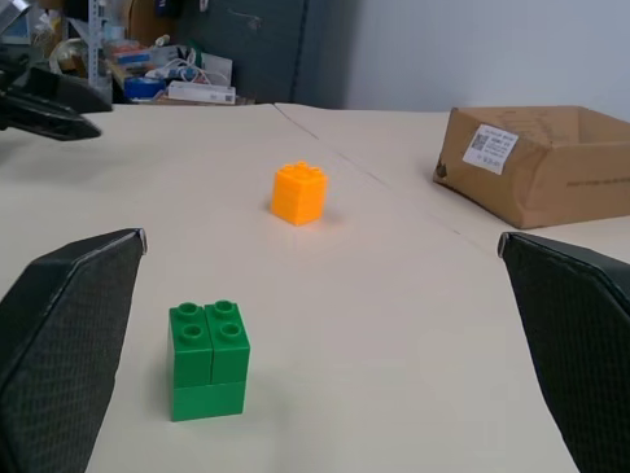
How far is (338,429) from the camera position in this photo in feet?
0.749

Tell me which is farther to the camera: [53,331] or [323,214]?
[323,214]

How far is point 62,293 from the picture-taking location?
6.8cm

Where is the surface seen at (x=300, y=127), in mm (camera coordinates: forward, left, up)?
(688, 20, 148)

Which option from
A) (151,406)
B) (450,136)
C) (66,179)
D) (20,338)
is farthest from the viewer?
(450,136)

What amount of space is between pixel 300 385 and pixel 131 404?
77 millimetres

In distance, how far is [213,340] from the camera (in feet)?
0.705

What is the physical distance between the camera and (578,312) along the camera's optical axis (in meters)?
0.078

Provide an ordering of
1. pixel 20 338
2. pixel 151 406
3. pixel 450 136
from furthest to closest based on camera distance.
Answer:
1. pixel 450 136
2. pixel 151 406
3. pixel 20 338

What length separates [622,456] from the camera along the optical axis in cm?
6.9

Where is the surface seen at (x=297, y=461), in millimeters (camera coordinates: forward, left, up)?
(209, 7, -90)

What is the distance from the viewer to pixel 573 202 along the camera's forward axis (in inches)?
20.16

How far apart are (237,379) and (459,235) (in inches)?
10.97

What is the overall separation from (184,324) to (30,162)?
0.982 feet

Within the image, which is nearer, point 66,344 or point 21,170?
point 66,344

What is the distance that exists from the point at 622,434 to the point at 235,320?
6.96 inches

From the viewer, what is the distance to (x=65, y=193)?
0.387 metres

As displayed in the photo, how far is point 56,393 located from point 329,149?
563 mm

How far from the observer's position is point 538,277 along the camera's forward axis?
90 mm

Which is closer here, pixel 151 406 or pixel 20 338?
pixel 20 338

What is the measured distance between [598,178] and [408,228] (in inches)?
8.78

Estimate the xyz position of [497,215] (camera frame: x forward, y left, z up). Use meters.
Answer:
(0.504, -0.176, 0.021)

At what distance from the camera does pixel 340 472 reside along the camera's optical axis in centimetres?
20.8
